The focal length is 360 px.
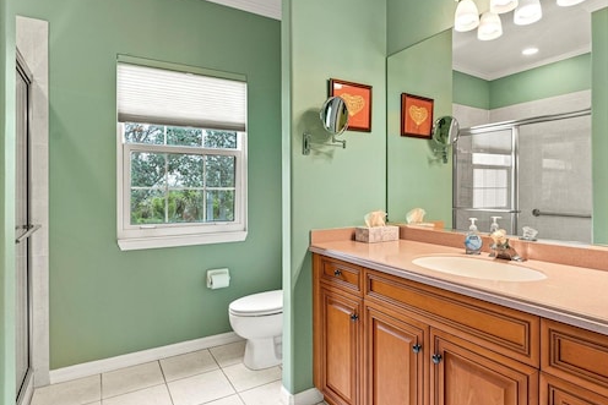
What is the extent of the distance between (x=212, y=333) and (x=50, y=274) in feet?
3.78

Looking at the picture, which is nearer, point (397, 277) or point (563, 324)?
point (563, 324)

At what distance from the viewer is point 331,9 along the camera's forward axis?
2072mm

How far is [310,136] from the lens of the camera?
6.60 ft

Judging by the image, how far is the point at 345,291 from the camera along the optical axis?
1.81m

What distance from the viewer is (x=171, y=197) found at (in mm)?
2705

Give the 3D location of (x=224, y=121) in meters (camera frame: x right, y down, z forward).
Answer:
(-0.61, -0.64, 2.81)

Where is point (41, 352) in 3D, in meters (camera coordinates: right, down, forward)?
(-1.60, 0.92, 2.33)

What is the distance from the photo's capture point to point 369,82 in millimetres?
2219

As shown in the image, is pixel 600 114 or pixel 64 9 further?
pixel 64 9

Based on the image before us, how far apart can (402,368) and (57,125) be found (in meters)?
2.43

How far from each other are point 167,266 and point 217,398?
0.98 metres

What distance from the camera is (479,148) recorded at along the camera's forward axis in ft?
6.01

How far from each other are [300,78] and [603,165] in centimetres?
147

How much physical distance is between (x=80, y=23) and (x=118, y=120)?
642 millimetres

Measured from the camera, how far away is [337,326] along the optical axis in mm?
1885

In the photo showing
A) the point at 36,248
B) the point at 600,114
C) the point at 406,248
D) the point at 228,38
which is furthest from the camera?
the point at 228,38

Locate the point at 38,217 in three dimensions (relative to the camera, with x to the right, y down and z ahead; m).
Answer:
(-1.61, 0.08, 2.27)

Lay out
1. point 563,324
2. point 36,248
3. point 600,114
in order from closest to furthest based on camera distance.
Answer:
point 563,324 < point 600,114 < point 36,248

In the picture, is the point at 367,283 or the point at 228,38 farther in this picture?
the point at 228,38

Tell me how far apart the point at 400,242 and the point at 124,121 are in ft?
6.61

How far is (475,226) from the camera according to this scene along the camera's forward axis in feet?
5.87

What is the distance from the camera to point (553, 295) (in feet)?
3.34
